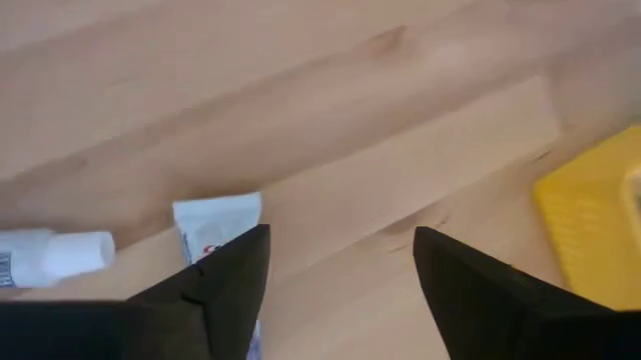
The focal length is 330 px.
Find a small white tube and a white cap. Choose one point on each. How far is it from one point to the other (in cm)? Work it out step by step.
Small white tube: at (45, 256), depth ≈ 12.2 cm
White cap: at (78, 253), depth ≈ 12.6 cm
Gap across the image ≈ 1.0 cm
Depth gap = 12.6 − 12.2 = 0.4 cm
Total distance = √(gap across the image² + depth gap²) = √(1.0² + 0.4²) = 1.1 cm
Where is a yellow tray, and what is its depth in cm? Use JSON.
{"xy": [586, 194], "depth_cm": 15.2}
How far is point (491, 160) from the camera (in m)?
0.184
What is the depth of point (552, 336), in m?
0.052
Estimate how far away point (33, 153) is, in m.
0.133
